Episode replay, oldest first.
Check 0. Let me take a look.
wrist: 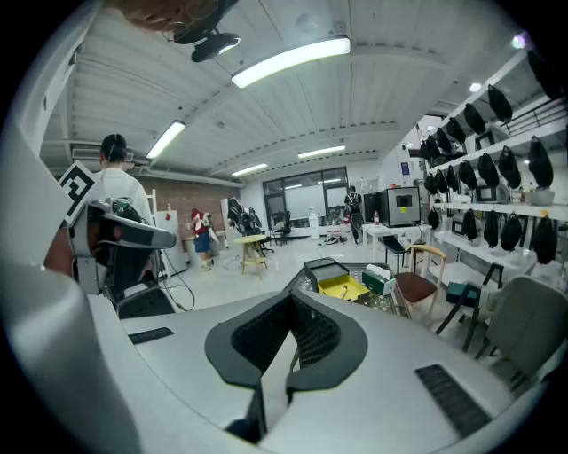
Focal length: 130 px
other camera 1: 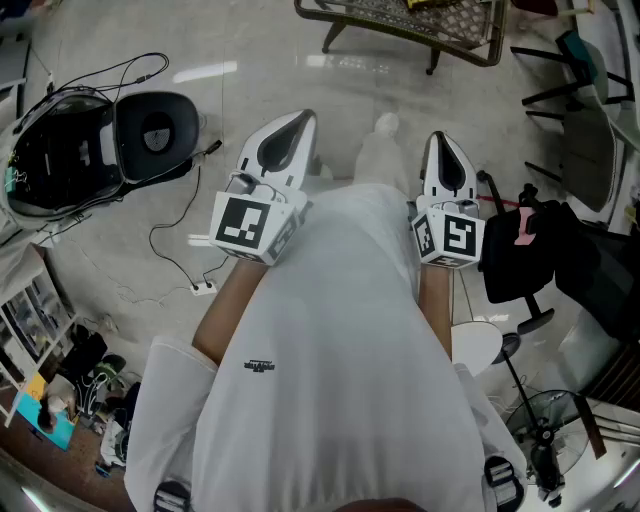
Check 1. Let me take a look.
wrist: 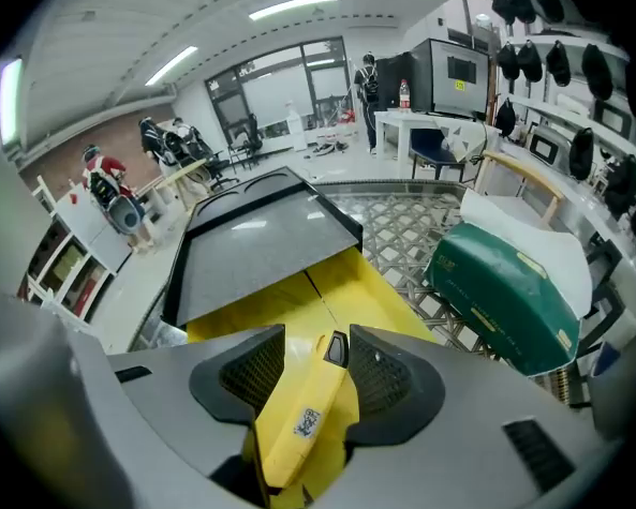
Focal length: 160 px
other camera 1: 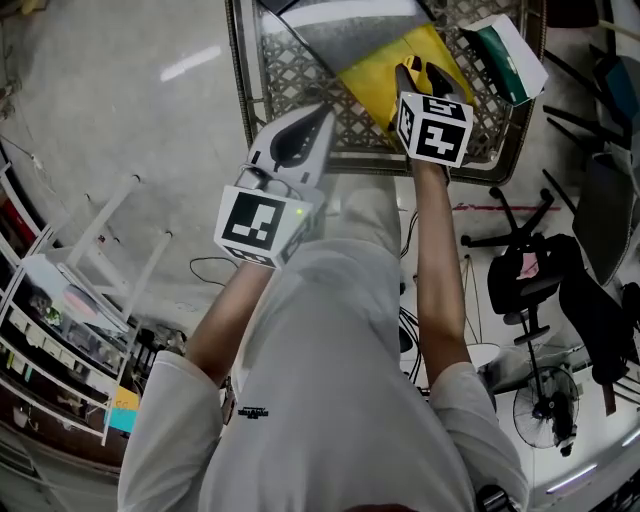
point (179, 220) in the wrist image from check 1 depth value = 2.1 m
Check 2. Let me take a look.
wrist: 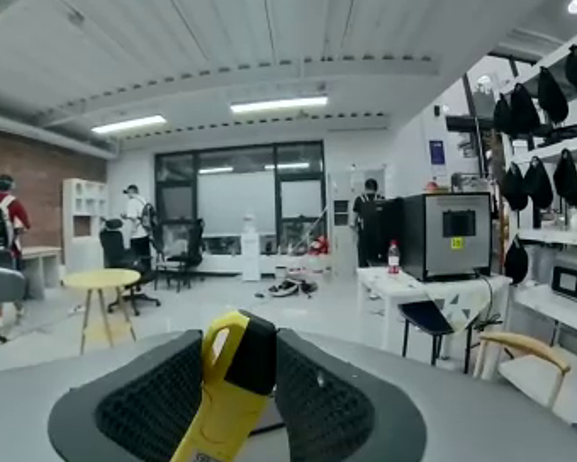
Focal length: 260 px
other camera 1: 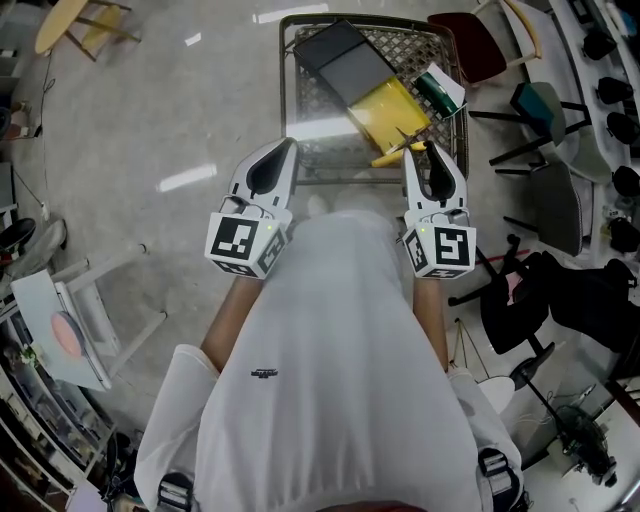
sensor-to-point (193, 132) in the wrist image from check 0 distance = 2.0 m
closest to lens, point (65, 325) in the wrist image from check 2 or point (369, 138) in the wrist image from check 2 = Point (65, 325) in the wrist image from check 2
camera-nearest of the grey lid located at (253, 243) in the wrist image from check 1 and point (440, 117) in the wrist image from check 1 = The grey lid located at (253, 243) in the wrist image from check 1
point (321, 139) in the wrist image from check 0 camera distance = 2.7 m
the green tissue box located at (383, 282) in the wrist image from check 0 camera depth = 0.5 m
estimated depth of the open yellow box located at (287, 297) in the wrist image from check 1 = 0.2 m
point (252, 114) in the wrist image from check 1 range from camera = 2.7 m
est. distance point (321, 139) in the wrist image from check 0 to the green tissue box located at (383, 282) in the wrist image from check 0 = 3.2 m
